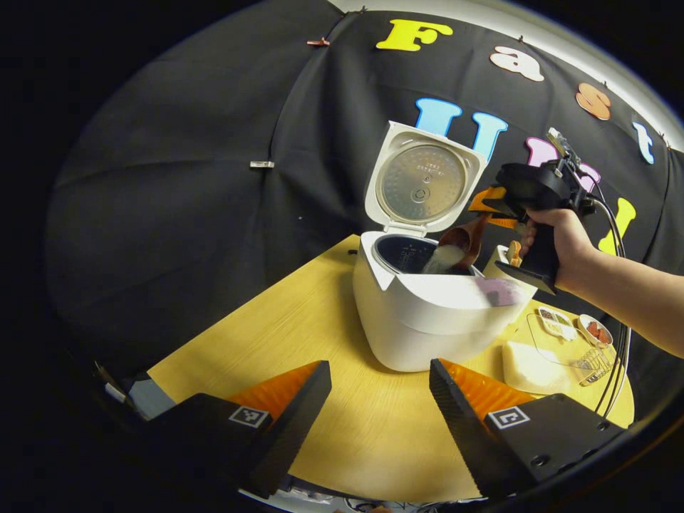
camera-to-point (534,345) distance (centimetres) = 37.8
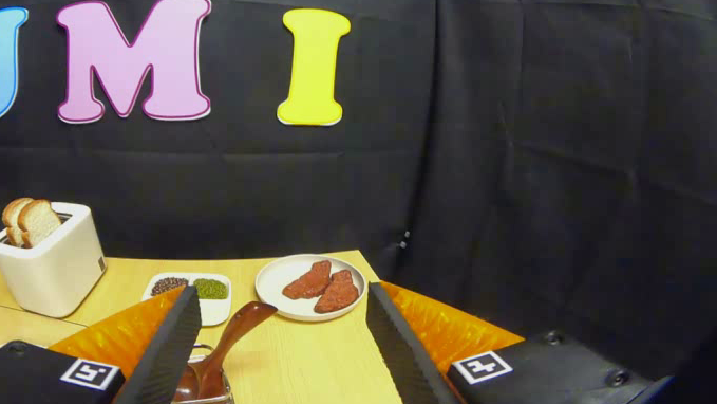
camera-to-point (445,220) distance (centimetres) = 95.9
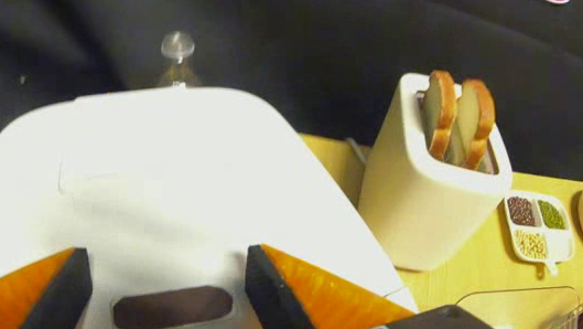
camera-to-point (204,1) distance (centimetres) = 47.0
